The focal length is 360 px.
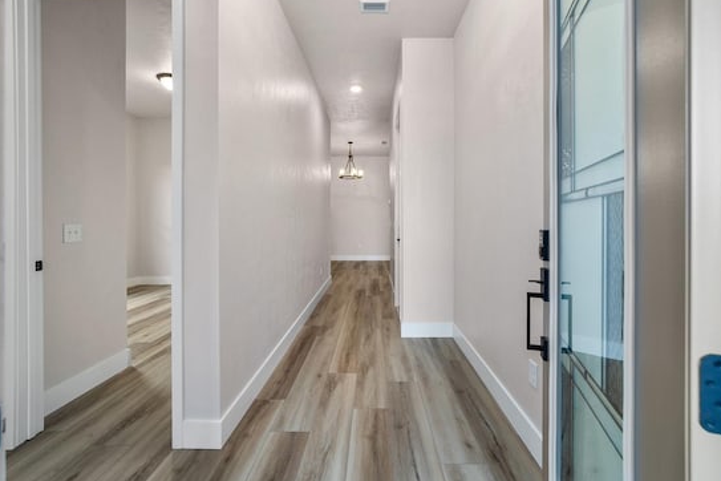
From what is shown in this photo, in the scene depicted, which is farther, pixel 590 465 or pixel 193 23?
pixel 193 23

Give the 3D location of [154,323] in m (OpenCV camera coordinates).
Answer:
(-2.25, 0.90, 4.10)

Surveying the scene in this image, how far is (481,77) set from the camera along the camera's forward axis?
2451 mm

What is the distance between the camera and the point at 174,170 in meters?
1.80

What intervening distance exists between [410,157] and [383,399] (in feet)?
7.01

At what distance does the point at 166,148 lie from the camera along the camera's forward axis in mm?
6380

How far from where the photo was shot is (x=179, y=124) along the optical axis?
5.84 ft

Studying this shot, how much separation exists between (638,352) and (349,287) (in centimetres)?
558

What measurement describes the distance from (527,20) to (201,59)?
164 cm

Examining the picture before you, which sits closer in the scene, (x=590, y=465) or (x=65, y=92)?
(x=590, y=465)

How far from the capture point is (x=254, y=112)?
7.51ft

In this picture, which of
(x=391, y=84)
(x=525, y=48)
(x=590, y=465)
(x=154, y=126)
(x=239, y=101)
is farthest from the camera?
(x=154, y=126)

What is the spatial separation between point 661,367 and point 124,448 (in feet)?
7.51

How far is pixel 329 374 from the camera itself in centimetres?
267

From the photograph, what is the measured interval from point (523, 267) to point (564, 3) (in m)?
1.18

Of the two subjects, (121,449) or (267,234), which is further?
(267,234)

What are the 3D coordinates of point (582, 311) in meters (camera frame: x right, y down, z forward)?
(0.63, 0.20, 0.98)

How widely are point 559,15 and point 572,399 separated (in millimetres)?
1126

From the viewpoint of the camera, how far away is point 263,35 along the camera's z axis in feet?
8.15

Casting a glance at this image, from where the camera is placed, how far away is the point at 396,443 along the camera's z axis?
5.99 ft

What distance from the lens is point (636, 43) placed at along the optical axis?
571 mm

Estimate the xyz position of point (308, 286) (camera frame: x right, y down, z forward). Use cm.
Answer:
(-60, 53, 426)

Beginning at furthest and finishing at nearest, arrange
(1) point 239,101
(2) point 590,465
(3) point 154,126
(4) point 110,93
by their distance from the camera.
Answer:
(3) point 154,126 > (4) point 110,93 > (1) point 239,101 > (2) point 590,465
